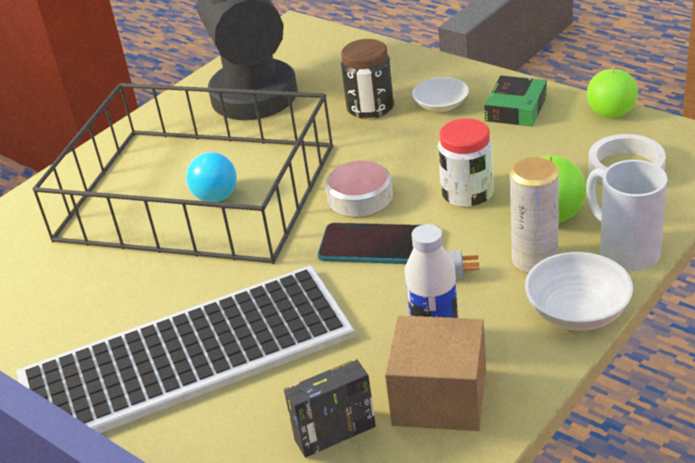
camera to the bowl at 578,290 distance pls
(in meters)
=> Approximately 1.22 metres.
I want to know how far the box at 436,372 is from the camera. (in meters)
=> Approximately 1.05 metres.
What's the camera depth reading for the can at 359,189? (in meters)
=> Approximately 1.37 metres.
